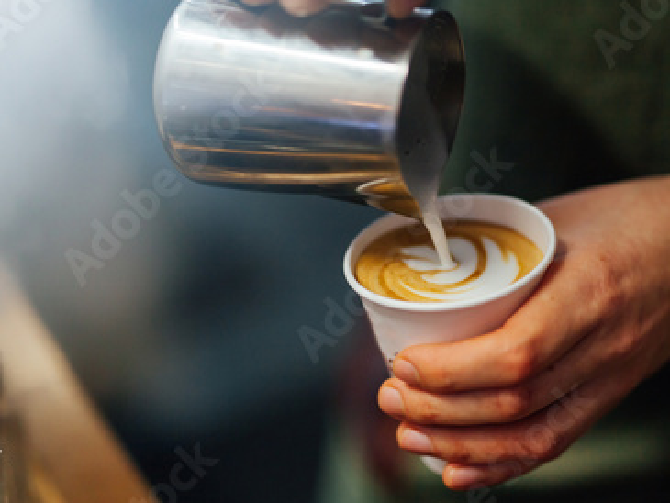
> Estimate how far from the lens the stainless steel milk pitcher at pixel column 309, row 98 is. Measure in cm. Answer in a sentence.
The stainless steel milk pitcher at pixel column 309, row 98 lies at roughly 33.6 cm from the camera.
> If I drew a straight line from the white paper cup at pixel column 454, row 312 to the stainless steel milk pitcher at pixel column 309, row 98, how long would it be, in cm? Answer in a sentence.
The stainless steel milk pitcher at pixel column 309, row 98 lies at a distance from the white paper cup at pixel column 454, row 312 of about 9.4 cm.
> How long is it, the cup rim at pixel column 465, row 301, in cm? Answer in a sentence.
The physical length of the cup rim at pixel column 465, row 301 comes to roughly 8.1 cm.
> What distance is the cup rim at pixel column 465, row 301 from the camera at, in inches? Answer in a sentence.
Along the camera's viewing axis, the cup rim at pixel column 465, row 301 is 14.1 in out.
